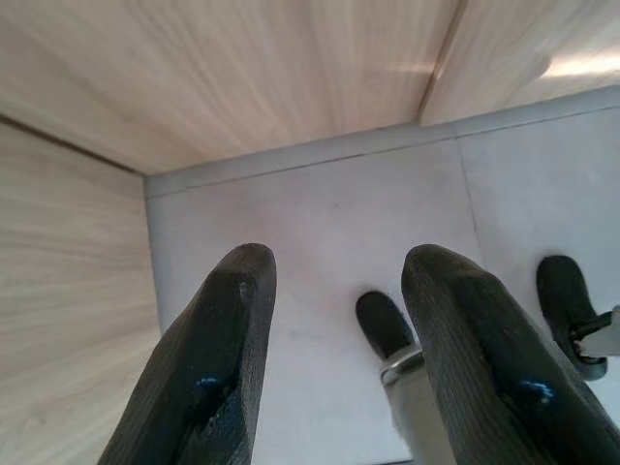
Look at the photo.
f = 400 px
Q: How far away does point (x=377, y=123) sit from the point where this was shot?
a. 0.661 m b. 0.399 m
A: a. 0.661 m
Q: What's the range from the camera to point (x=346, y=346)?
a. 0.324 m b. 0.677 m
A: b. 0.677 m
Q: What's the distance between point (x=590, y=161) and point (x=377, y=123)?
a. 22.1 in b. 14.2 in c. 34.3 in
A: b. 14.2 in
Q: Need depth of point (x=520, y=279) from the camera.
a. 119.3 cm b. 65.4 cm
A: b. 65.4 cm
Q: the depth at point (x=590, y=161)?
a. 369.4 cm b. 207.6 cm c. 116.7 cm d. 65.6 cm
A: d. 65.6 cm
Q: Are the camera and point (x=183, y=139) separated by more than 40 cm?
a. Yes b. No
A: a. Yes
